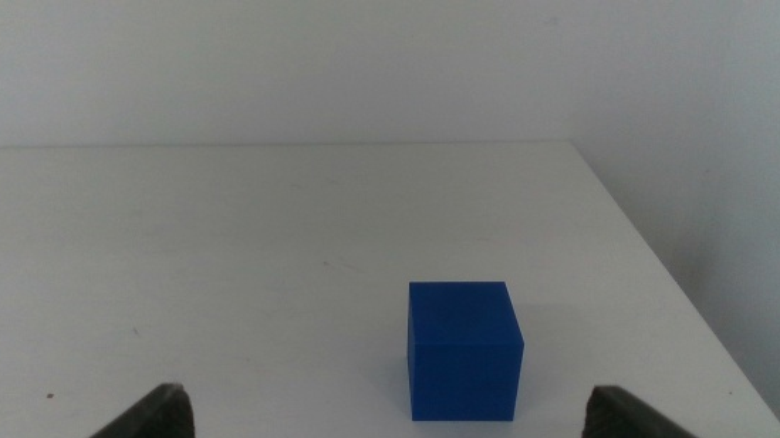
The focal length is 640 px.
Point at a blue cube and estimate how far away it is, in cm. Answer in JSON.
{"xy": [466, 350], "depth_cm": 29.5}
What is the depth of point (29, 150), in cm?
64.1
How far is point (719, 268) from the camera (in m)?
0.608
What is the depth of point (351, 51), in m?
0.597
